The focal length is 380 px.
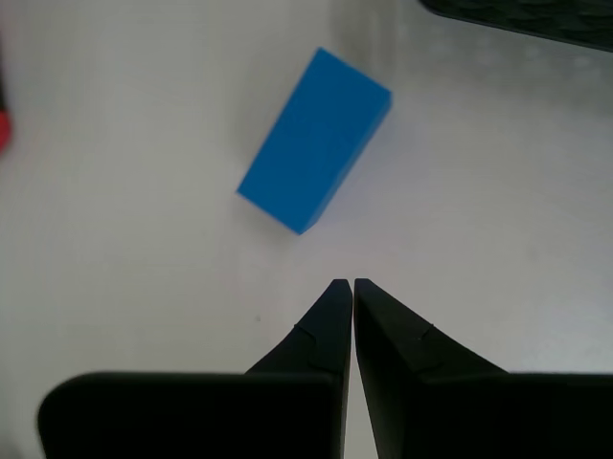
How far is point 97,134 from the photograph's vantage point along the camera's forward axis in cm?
25.1

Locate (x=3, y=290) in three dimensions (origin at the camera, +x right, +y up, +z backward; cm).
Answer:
(-24.0, -4.6, -28.4)

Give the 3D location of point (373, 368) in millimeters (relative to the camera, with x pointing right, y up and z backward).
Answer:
(12, -30, -80)

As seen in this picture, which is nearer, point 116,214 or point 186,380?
point 186,380

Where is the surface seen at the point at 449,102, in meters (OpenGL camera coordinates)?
(0.074, 0.071, -0.206)

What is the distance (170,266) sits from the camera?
253 millimetres

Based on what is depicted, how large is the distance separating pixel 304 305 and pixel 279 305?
1.7 centimetres

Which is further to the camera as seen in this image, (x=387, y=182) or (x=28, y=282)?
(x=28, y=282)

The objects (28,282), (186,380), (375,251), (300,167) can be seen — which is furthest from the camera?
(28,282)

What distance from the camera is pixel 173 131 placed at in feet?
0.790

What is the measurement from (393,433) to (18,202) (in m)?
0.313

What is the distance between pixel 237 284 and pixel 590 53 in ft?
0.775

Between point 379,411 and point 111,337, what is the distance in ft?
0.838

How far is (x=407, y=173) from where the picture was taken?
0.215m

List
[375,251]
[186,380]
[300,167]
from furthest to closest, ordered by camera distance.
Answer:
[375,251], [300,167], [186,380]

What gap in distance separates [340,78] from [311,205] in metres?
0.062

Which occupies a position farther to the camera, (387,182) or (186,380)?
(387,182)

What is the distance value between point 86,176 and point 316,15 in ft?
0.612

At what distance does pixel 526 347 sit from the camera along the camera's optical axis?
0.213m

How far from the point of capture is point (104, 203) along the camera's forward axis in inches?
10.12

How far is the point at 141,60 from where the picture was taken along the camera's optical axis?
238mm

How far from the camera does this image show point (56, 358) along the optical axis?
11.12 inches

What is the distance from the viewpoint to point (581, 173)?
196 mm
